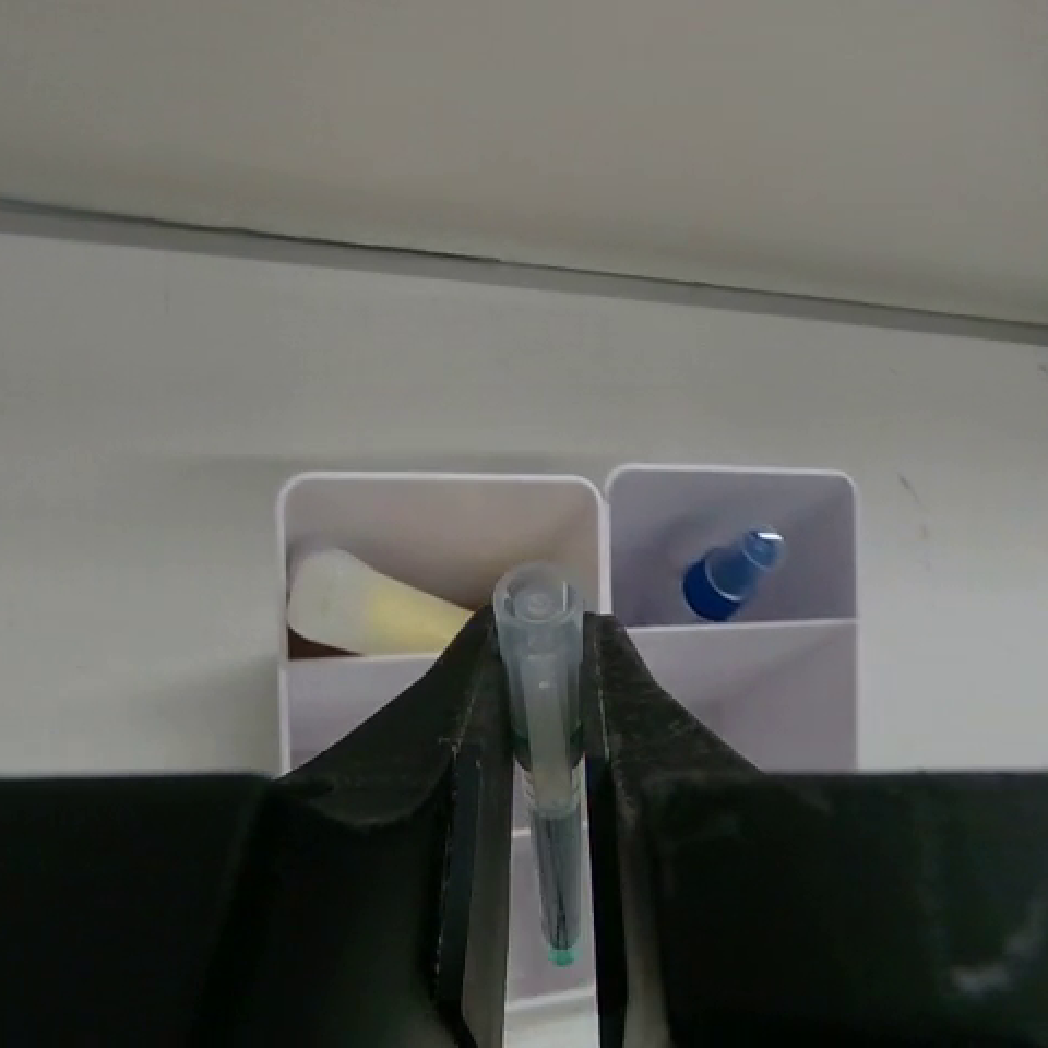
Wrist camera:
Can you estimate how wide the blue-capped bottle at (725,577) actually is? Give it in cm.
2.0 cm.
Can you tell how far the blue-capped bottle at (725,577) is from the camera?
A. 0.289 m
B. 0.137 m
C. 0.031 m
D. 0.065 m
A
